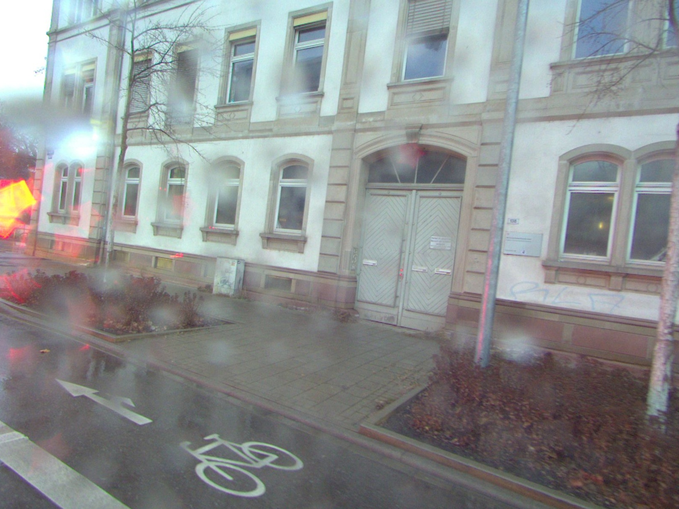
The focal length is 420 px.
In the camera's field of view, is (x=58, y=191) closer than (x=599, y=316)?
No

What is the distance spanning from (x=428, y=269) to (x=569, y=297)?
2.88 metres

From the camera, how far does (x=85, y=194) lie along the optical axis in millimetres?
15825

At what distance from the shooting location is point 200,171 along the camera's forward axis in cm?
1297

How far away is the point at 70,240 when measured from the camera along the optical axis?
1613cm

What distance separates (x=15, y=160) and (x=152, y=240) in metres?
6.09

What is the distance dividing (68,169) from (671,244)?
18997 millimetres

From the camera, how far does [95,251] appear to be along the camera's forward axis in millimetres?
15099

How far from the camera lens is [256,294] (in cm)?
1147

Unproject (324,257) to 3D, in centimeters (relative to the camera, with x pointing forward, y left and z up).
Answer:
(1045, 38, -8)

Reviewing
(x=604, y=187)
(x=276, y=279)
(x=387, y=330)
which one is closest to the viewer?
(x=604, y=187)

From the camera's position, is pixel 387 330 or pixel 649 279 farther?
pixel 387 330

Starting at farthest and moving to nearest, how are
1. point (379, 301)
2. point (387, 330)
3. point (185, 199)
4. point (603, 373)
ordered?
point (185, 199) > point (379, 301) > point (387, 330) > point (603, 373)

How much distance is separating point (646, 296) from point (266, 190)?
878cm

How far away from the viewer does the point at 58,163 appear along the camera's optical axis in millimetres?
17015

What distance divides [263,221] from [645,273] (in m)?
8.59

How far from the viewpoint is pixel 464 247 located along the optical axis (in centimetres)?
891

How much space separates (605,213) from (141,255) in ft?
43.5

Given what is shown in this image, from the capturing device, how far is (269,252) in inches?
451

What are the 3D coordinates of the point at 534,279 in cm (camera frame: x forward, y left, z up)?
(822, -374, -46)

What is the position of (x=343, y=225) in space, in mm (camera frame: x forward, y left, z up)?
(10281, -104, 678)

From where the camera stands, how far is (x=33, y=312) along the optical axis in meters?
7.02
